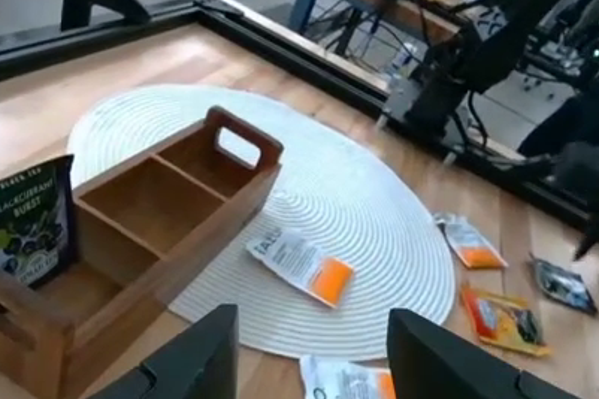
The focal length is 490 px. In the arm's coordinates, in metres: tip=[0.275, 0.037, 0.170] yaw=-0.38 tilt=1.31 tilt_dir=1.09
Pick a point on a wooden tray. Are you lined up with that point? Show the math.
Wooden tray: pixel (165, 208)
Where the gripper would land if lowered vertically: below the image
Offset right in the image ≈ -0.049 m
Offset up in the image ≈ 0.220 m
Image right, in the arm's axes = (cos(yaw), sin(yaw)) = (cos(-0.38), sin(-0.38)) = (0.929, -0.371)
Image up, in the arm's axes = (-sin(yaw), cos(yaw)) = (0.371, 0.929)
Move = offset right · image right + offset up · image up = -0.049 · (0.929, -0.371) + 0.220 · (0.371, 0.929) = (0.036, 0.223) m
Goal = tip + move = (0.275, 0.037) + (0.036, 0.223) = (0.311, 0.260) m
Distance to move = √(0.036² + 0.223²) = 0.226 m
Lined up (within 0.02 m)? 0.226 ≥ 0.02, so no
